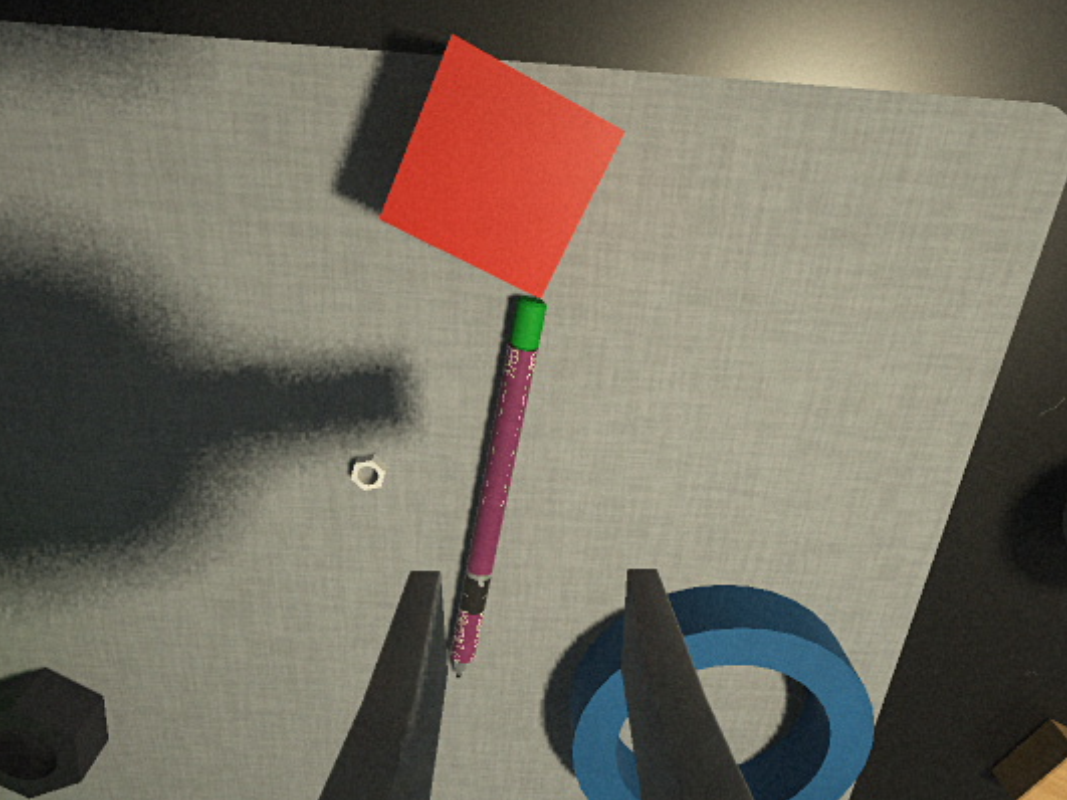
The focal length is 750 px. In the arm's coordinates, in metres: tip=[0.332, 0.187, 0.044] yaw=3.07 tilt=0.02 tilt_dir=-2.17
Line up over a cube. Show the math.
Cube: at (499, 169)
Going straight down, the gripper lands at: (529, 389)
Offset right in the image ≈ -0.007 m
Offset up in the image ≈ 0.064 m
Image right, in the arm's axes = (cos(yaw), sin(yaw)) = (cos(3.07), sin(3.07)) = (-0.997, 0.072)
Image up, in the arm's axes = (-sin(yaw), cos(yaw)) = (-0.072, -0.997)
Move = offset right * image right + offset up * image up = -0.007 * (-0.997, 0.072) + 0.064 * (-0.072, -0.997) = (0.002, -0.064) m
New position = tip + move = (0.332, 0.187) + (0.002, -0.064) = (0.334, 0.123) m
Length of the move = sqrt(0.002^2 + (-0.064)^2) = 0.064 m
Lined up before moving (within 0.02 m)? 0.064 >= 0.02, so no
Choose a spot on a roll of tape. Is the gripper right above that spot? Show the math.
Roll of tape: at (734, 638)
Going straight down, the gripper lands at: (529, 389)
Offset right in the image ≈ 0.065 m
Offset up in the image ≈ -0.081 m
Image right, in the arm's axes = (cos(yaw), sin(yaw)) = (cos(3.07), sin(3.07)) = (-0.997, 0.072)
Image up, in the arm's axes = (-sin(yaw), cos(yaw)) = (-0.072, -0.997)
Move = offset right * image right + offset up * image up = 0.065 * (-0.997, 0.072) + (-0.081) * (-0.072, -0.997) = (-0.059, 0.085) m
New position = tip + move = (0.332, 0.187) + (-0.059, 0.085) = (0.273, 0.272) m
Length of the move = sqrt((-0.059)^2 + 0.085^2) = 0.103 m
Lined up (within 0.02 m)? 0.103 >= 0.02, so no
